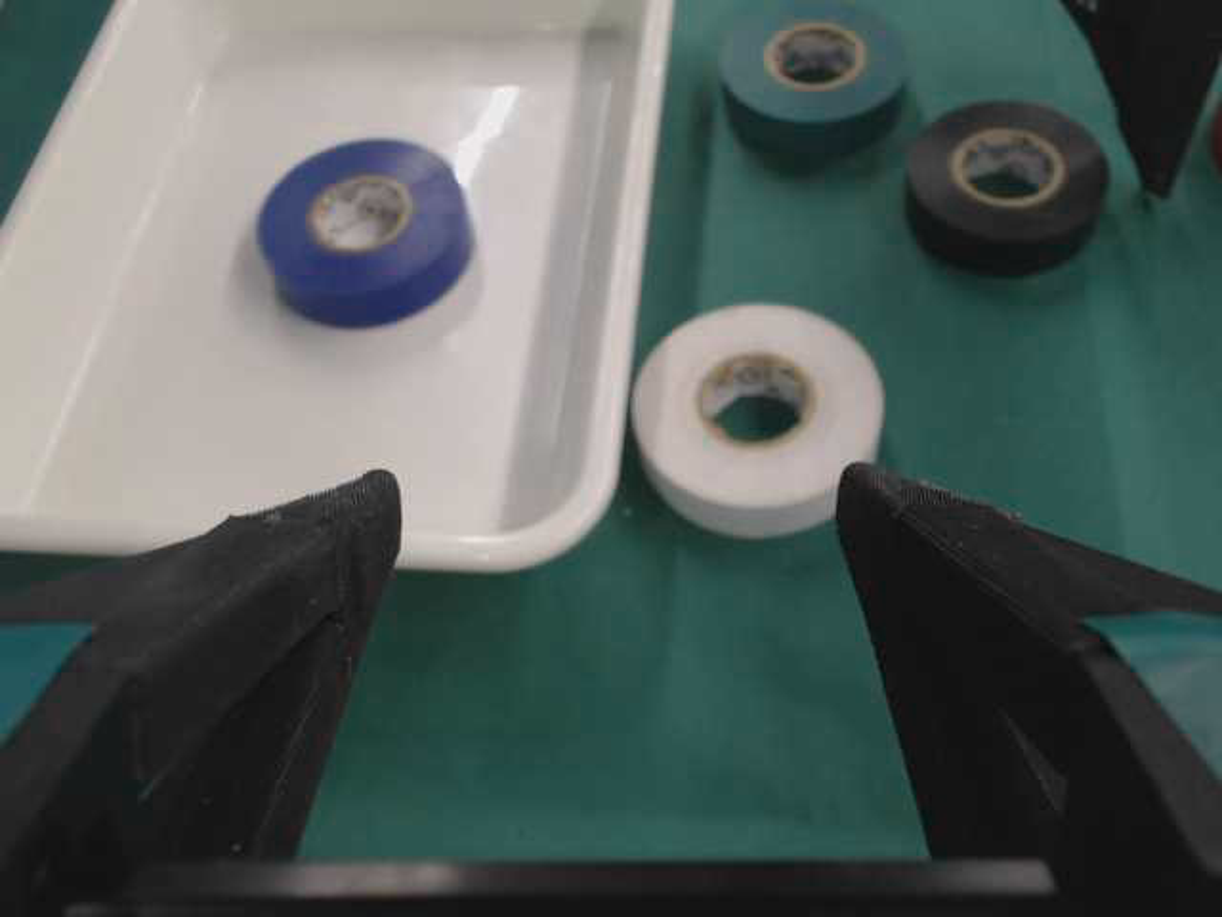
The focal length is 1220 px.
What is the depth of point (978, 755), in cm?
12.8
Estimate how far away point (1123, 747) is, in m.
0.090
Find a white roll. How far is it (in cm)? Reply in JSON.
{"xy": [770, 488], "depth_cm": 35.3}
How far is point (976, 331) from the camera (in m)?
0.399
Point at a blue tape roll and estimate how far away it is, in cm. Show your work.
Pixel: (367, 239)
Endpoints: (274, 270), (462, 195)
Apparent size = √((462 − 274)² + (270 − 195)²) = 202 px
True size ≈ 7.0 cm
Depth = focal length × true size / apparent size = 1220 × 7.0 / 202 = 42.3 cm
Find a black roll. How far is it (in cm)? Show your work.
Pixel: (1007, 176)
Endpoints: (907, 189), (1106, 189)
Apparent size = 1106 − 907 = 199 px
True size ≈ 6.5 cm
Depth = focal length × true size / apparent size = 1220 × 6.5 / 199 = 39.8 cm
